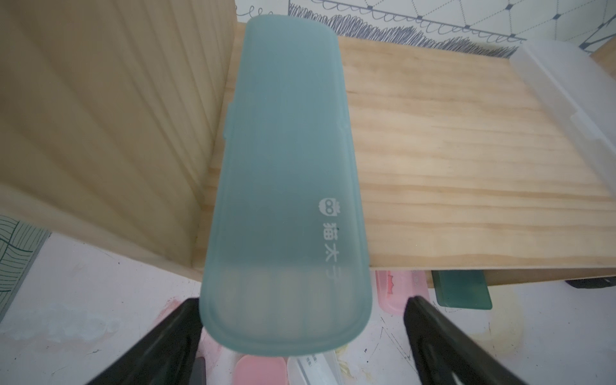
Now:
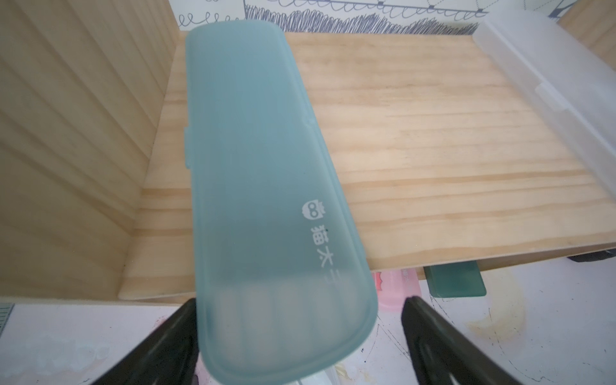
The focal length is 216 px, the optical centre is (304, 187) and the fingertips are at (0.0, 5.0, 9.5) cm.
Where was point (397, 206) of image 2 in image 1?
[441, 211]
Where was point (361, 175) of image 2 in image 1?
[408, 179]
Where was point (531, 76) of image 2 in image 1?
[567, 104]
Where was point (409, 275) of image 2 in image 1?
[419, 282]
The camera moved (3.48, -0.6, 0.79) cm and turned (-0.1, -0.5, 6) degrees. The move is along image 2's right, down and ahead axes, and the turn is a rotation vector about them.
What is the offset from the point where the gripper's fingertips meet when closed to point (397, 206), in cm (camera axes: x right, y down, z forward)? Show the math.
Same point in image 1: (441, 211)
Lens distortion: small
Without the rotation = (441, 211) rotated by (0.1, 0.5, -6) degrees = (445, 196)
Shift in x = 445 − 397 = 48 px
Pixels from centre = 445 − 304 = 141 px
Depth = (focal length × move right − pixels from centre × move ahead) / shift = (216 × 3.48 − 141 × 0.79) / 48 = (751.68 − 111.39) / 48 = 640.29 / 48 = 13.3 cm
Right of the camera = (x − centre x) × depth / focal length = (397 − 304) × 13.3 / 216 = 5.7 cm
Down from the camera = (y − centre y) × depth / focal length = (206 − 187) × 13.3 / 216 = 1.2 cm
From the fingertips = (right, down, depth) − fingertips = (5.7, 1.2, 13.3) − (0.0, 5.0, 9.5) = (5.7, -3.8, 3.8) cm
Would the fingertips close on that exact spot? no
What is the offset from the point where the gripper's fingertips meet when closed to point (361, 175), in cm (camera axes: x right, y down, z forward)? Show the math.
Same point in image 1: (408, 179)
Lens distortion: small
Without the rotation = (408, 179) rotated by (0.1, 0.5, -6) degrees = (409, 168)
Shift in x = 409 − 361 = 48 px
Pixels from centre = 409 − 304 = 105 px
Depth = (focal length × move right − pixels from centre × move ahead) / shift = (216 × 3.48 − 105 × 0.79) / 48 = (751.68 − 82.95) / 48 = 668.73 / 48 = 13.9 cm
Right of the camera = (x − centre x) × depth / focal length = (361 − 304) × 13.9 / 216 = 3.7 cm
Down from the camera = (y − centre y) × depth / focal length = (175 − 187) × 13.9 / 216 = -0.8 cm
From the fingertips = (right, down, depth) − fingertips = (3.7, -0.8, 13.9) − (0.0, 5.0, 9.5) = (3.7, -5.8, 4.4) cm
Would the fingertips close on that exact spot? no
